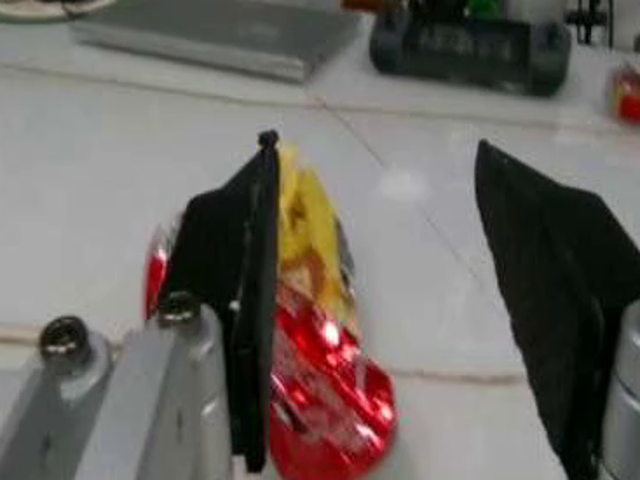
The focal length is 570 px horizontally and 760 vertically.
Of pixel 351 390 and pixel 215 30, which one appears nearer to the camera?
pixel 351 390

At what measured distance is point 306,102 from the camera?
1.817 feet

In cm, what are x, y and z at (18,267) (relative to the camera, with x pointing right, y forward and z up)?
(-19.6, 36.5, -1.3)

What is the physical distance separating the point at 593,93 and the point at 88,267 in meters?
0.500

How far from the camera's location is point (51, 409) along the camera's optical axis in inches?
3.43

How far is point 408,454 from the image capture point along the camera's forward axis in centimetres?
26.5

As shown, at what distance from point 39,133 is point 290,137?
0.753 ft

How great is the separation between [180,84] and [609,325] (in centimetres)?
55.1

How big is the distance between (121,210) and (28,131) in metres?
0.167

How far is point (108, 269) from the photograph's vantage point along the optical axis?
36.3cm

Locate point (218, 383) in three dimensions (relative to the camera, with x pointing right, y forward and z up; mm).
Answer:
(-17, 94, -17)

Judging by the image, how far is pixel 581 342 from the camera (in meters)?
0.095

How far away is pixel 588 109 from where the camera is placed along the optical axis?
1.792 ft

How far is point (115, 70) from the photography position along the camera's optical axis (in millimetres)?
619

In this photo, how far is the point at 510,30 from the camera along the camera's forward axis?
23.65 inches

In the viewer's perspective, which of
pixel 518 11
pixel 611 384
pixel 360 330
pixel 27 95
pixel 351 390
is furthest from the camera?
pixel 518 11

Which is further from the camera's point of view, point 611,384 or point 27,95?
point 27,95
